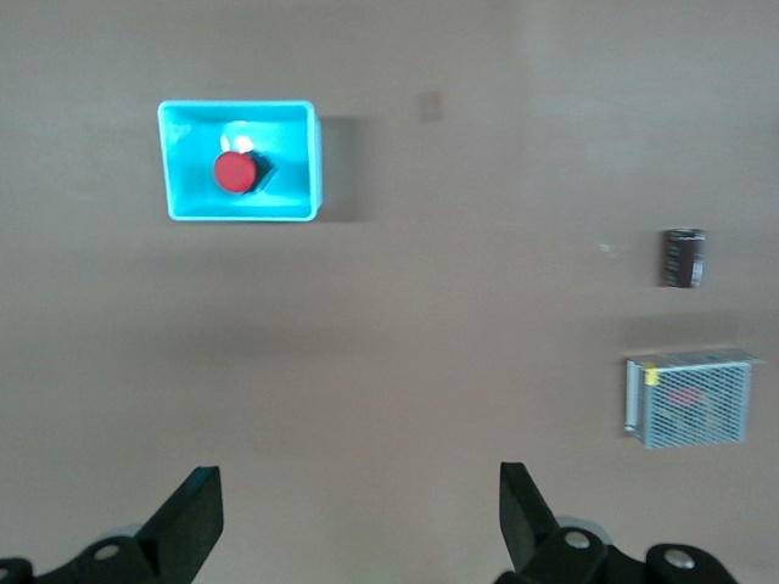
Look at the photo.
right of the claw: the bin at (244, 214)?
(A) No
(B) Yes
A
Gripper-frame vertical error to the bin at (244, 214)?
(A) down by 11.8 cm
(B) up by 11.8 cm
B
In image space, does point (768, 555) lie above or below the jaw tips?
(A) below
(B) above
A
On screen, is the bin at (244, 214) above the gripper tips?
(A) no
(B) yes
B
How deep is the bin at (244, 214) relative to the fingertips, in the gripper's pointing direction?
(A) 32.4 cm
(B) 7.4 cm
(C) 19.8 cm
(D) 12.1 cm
A
